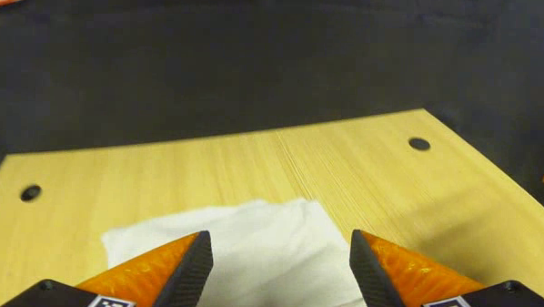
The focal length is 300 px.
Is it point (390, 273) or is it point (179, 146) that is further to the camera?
point (179, 146)

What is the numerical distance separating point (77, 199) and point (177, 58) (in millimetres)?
352

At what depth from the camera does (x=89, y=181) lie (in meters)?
0.48

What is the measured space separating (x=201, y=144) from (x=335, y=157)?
0.27 m

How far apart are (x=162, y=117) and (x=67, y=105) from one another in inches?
6.86

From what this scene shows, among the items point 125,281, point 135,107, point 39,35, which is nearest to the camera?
point 125,281

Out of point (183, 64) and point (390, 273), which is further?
point (183, 64)

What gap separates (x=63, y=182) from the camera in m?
0.47

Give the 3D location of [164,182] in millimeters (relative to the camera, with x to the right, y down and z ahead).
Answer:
(-195, 65, 504)

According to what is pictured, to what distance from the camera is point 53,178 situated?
0.47 metres

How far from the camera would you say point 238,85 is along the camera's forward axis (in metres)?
0.48

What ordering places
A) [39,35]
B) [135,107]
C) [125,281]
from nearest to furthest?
[125,281], [39,35], [135,107]

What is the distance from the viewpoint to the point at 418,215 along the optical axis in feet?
1.52

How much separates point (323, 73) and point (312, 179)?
226mm

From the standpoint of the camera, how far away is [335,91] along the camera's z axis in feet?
1.86

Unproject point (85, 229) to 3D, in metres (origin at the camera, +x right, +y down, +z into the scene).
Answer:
(-0.319, 0.160, 0.413)

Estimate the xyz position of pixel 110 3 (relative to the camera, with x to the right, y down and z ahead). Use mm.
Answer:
(-223, -218, 298)

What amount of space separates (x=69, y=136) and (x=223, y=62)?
1.069ft

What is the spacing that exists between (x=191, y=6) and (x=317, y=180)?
38.8 cm

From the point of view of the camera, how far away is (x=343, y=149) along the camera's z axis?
0.59 meters

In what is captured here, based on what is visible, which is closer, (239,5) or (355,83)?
(239,5)

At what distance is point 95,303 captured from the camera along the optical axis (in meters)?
0.07

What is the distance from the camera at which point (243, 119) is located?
549 millimetres
